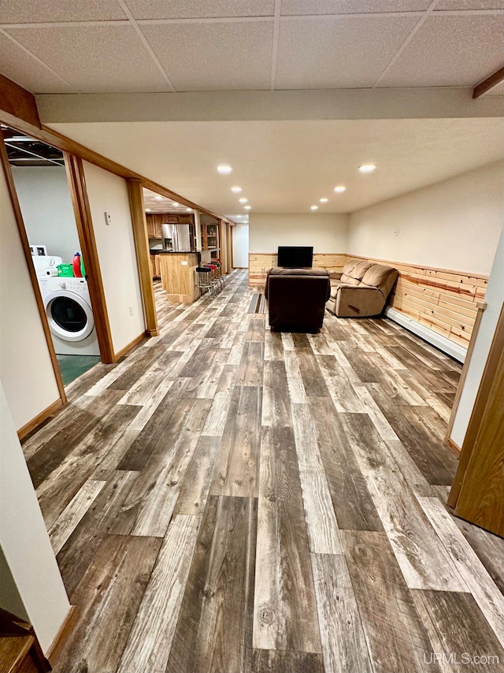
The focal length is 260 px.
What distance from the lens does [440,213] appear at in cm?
357

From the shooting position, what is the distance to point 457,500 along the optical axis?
1324mm

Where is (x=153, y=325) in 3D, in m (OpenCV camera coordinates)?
(-1.49, -0.17, 3.95)

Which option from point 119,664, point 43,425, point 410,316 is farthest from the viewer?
point 410,316

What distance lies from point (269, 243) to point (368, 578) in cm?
764

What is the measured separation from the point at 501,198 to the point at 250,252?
229 inches

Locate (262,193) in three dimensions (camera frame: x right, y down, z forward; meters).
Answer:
(0.18, -2.48, 4.56)

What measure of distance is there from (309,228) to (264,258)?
1.51 m

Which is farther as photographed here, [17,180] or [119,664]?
[17,180]

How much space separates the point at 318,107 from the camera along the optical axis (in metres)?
1.76

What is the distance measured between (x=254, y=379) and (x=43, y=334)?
184 cm

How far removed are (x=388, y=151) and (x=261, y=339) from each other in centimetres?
250

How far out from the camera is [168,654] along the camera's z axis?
0.87 meters

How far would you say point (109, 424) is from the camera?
202 centimetres

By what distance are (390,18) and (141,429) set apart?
8.82 ft

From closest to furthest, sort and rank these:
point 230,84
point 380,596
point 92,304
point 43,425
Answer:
point 380,596, point 230,84, point 43,425, point 92,304

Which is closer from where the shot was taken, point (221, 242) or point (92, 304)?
point (92, 304)

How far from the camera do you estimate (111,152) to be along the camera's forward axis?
96.5 inches

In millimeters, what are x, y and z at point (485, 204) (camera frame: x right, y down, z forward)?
(2548, -1440, 2867)

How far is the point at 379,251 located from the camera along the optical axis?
17.9ft

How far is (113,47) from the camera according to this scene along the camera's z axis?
1.38 meters

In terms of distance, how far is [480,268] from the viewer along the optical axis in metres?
2.91

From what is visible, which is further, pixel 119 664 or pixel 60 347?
pixel 60 347
